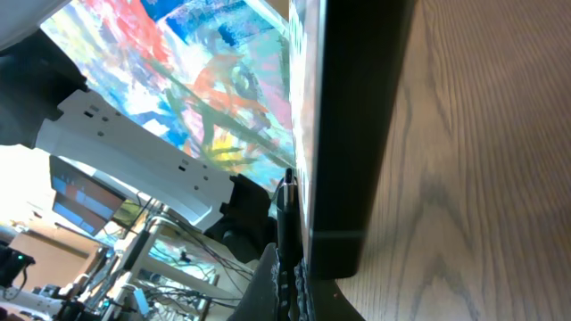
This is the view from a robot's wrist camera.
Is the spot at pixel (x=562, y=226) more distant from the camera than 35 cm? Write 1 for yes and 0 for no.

0

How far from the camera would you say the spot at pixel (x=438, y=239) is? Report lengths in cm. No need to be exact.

30 cm

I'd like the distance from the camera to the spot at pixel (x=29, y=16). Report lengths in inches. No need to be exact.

9 in

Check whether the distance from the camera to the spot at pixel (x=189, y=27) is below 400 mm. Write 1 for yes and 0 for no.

0

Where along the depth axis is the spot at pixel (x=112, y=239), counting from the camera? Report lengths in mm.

2321 mm

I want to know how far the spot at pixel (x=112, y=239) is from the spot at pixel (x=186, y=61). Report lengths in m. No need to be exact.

2.00 m

